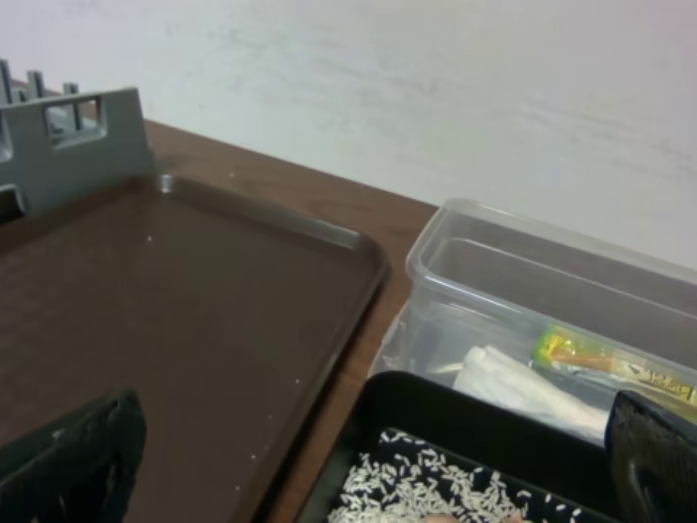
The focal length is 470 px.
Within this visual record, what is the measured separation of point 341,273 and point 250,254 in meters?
0.087

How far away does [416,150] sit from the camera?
1.954 ft

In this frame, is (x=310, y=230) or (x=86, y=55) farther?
(x=86, y=55)

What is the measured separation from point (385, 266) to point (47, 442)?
382mm

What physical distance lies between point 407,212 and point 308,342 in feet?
0.918

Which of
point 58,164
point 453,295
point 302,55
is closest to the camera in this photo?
point 453,295

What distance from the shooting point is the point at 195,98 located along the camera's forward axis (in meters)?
0.676

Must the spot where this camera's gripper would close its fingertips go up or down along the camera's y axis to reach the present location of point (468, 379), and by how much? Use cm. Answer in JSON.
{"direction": "down", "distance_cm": 4.6}

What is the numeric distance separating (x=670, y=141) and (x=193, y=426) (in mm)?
537

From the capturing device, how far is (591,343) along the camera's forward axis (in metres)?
0.353

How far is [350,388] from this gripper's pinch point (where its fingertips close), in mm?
235

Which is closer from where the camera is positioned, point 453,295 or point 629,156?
point 453,295

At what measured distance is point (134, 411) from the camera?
94 mm

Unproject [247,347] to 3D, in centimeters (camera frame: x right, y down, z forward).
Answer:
(-7.2, 6.2, 34.0)

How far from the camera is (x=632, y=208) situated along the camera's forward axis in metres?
0.533

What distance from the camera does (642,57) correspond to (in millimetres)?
468

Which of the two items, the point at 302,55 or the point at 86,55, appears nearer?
the point at 302,55

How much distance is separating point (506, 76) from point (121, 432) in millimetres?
543

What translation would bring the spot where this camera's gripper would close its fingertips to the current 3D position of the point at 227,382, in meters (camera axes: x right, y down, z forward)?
(-0.082, 0.044, 0.215)

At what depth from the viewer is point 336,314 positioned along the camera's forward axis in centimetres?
38.8

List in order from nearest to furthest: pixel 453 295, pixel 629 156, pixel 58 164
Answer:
pixel 453 295 → pixel 58 164 → pixel 629 156

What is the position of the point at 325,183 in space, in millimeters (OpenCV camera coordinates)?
(-29, -102, 619)

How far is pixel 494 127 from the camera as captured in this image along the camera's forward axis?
0.550 metres

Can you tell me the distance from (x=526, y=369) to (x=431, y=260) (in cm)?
9.9

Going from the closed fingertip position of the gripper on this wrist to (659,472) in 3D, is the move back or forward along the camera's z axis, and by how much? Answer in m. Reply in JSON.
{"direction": "back", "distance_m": 0.022}

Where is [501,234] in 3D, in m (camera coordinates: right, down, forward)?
(0.118, -0.021, 0.357)

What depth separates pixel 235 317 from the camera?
1.200 feet
